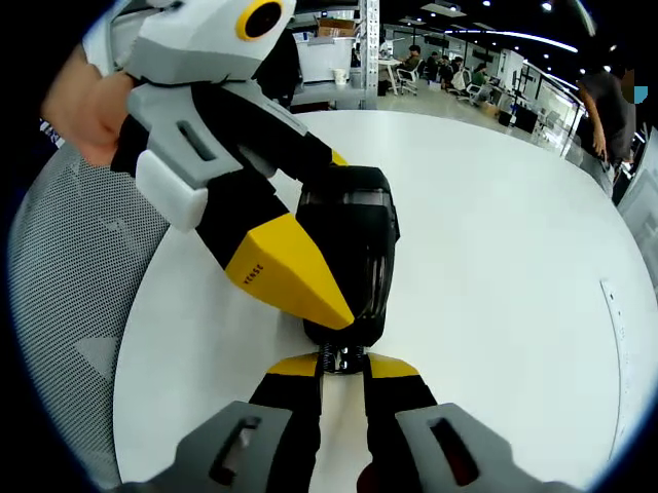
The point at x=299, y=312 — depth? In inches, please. 3.0
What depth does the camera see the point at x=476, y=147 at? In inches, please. 12.0
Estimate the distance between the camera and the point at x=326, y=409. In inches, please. 4.2
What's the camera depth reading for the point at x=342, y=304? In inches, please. 3.2
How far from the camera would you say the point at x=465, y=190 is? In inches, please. 8.8
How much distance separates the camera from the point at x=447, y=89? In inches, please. 141.5
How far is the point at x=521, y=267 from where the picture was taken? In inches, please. 6.2
